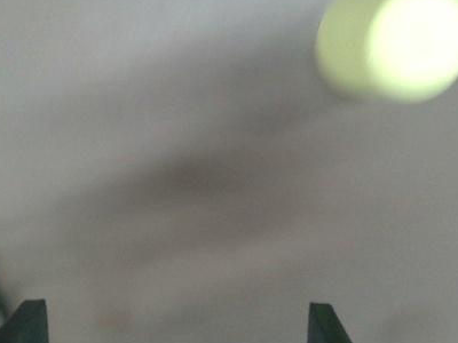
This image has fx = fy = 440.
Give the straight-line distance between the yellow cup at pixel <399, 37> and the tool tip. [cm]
17.1 centimeters.

